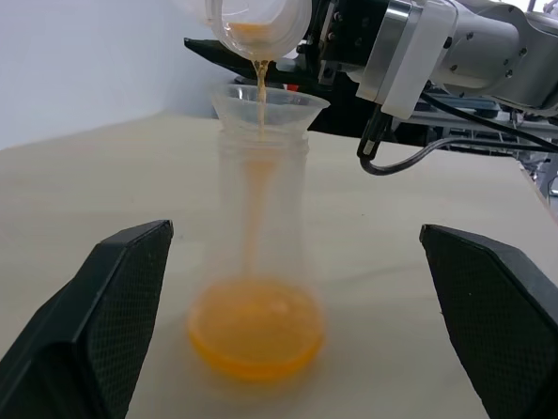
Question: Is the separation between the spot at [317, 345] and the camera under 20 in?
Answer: Yes.

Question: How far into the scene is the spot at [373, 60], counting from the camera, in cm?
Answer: 19.2 cm.

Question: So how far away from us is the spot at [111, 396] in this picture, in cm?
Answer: 6.4 cm.

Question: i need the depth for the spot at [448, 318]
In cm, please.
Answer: 8.7 cm.

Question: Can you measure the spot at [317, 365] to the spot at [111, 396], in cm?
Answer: 18.0 cm.

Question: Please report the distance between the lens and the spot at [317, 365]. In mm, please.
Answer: 225 mm.

